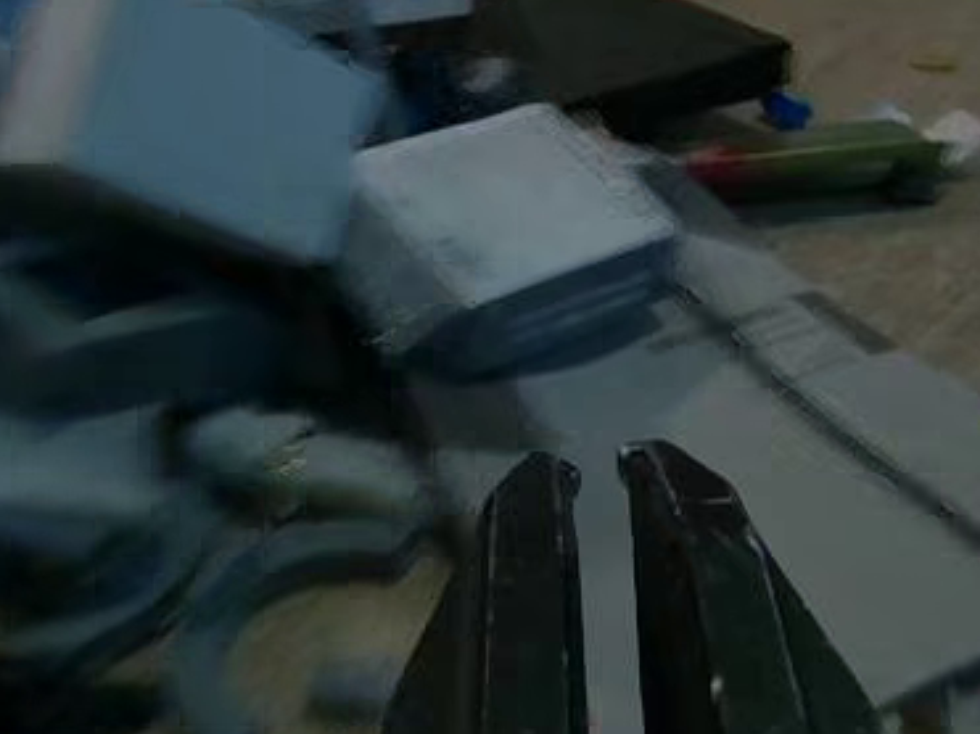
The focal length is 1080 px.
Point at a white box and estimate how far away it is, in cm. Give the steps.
Pixel: (505, 228)
Endpoints: (360, 288), (662, 203)
Apparent span = √((662 − 360)² + (288 − 203)²) = 314 px
Real span ≈ 8.4 cm
Distance = focal length × real span ÷ apparent span = 1080 × 8.4 ÷ 314 = 28.9 cm
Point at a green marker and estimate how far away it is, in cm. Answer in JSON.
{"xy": [836, 157], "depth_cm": 38.6}
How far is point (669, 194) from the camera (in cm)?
37.3
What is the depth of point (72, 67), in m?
0.237
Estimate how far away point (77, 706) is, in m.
0.214
